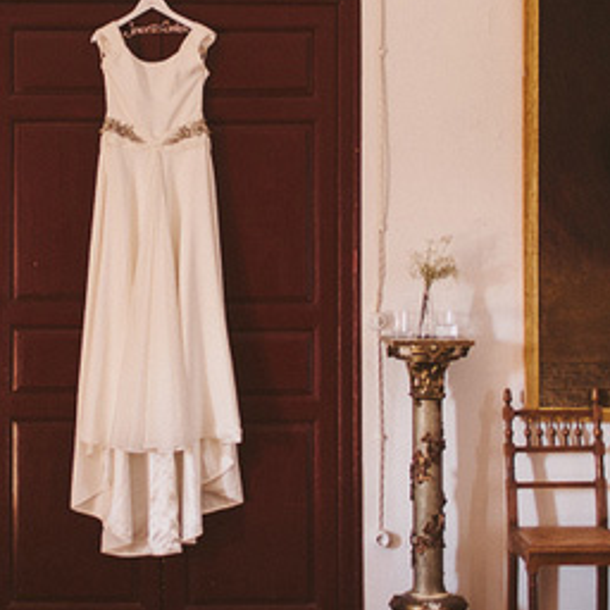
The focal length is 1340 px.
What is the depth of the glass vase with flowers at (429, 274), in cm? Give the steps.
Endpoints: (420, 250), (425, 333)
Actual size ≈ 31.7 cm
Apparent size = √((425 - 420)² + (333 - 250)²) = 83 px
Distance = focal length · actual size / apparent size = 1340 · 31.7 / 83 = 511.8 cm
